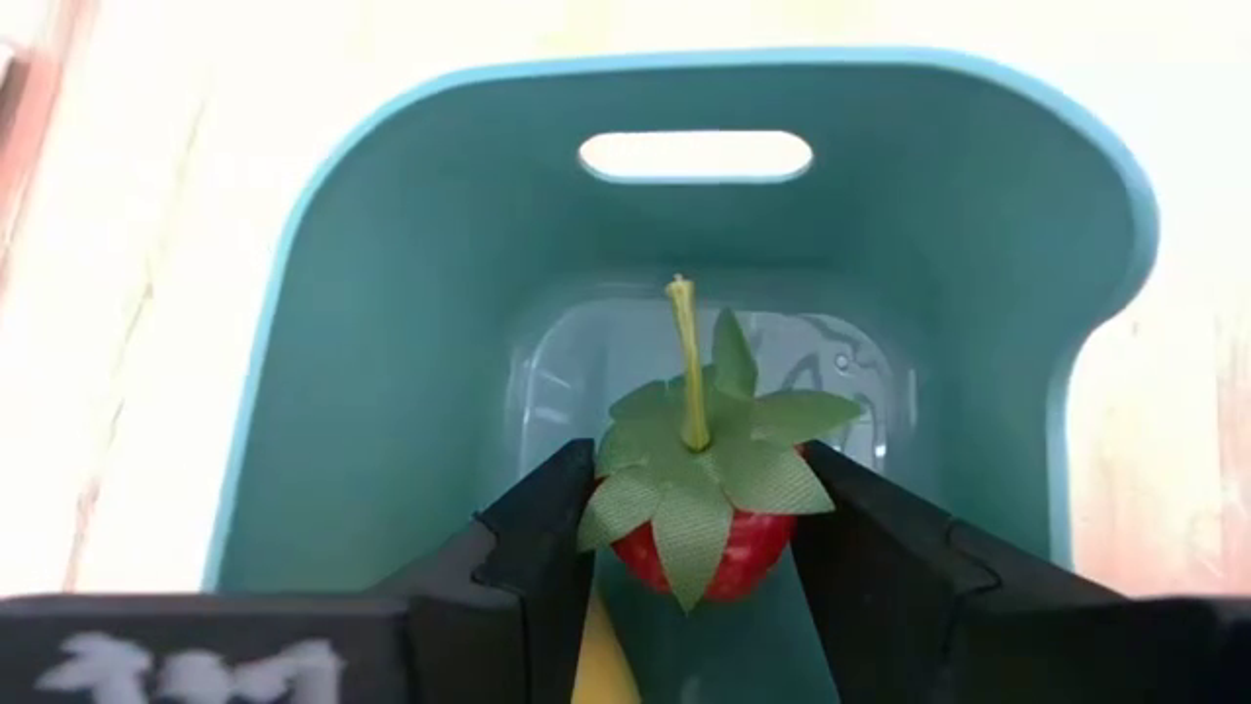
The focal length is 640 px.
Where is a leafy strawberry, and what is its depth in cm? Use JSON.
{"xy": [706, 489], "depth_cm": 8.5}
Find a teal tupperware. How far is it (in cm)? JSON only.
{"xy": [923, 266], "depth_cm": 10.7}
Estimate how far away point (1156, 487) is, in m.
0.111
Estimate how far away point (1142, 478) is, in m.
0.111
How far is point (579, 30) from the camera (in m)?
0.154
